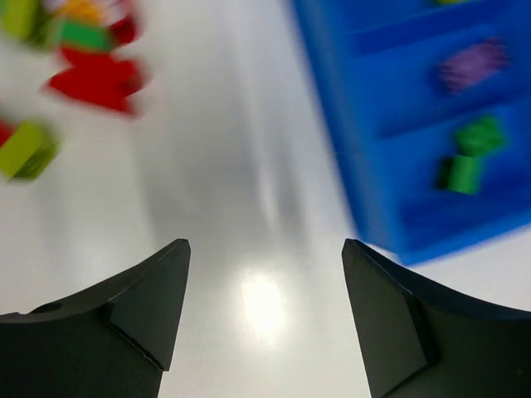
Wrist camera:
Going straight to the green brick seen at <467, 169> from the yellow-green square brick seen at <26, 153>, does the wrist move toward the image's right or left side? right
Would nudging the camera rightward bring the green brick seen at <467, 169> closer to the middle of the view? yes
